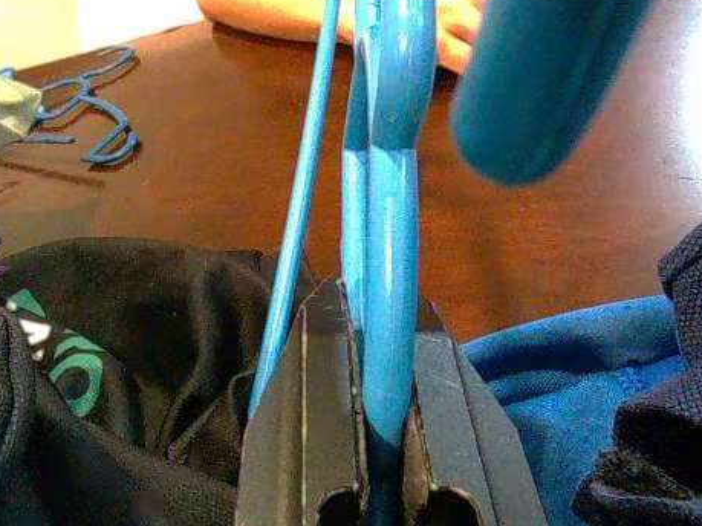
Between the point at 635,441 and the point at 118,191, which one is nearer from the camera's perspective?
the point at 635,441

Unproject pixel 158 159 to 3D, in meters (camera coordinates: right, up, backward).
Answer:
(-0.129, 0.069, -0.405)

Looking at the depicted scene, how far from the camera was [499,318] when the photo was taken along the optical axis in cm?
22.5

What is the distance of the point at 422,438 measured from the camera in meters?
0.07

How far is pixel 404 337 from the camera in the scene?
0.07m

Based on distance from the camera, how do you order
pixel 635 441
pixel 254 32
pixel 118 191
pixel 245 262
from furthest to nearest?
1. pixel 254 32
2. pixel 118 191
3. pixel 245 262
4. pixel 635 441

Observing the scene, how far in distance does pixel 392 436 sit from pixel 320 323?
0.064 feet

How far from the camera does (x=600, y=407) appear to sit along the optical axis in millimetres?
179

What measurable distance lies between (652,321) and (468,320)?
62 millimetres

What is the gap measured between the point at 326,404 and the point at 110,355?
0.18 meters

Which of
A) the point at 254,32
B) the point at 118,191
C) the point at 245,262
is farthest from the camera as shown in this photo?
the point at 254,32

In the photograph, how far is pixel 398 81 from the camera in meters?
0.07

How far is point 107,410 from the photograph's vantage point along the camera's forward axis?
20.7 cm

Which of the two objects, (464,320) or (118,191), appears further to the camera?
(118,191)

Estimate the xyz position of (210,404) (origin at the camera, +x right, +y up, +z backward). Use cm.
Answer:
(-4.6, -4.6, -20.6)

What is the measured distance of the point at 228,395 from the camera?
0.20 meters

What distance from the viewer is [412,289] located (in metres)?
0.07

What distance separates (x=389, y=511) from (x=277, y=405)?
0.057 feet

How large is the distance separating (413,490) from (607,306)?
13.8 centimetres

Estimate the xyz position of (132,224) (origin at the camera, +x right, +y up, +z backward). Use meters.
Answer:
(-0.126, 0.023, -0.351)

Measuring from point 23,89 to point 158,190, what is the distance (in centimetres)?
9.3

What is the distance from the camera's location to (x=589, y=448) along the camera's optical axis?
0.561 ft

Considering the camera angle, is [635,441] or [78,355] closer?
[635,441]
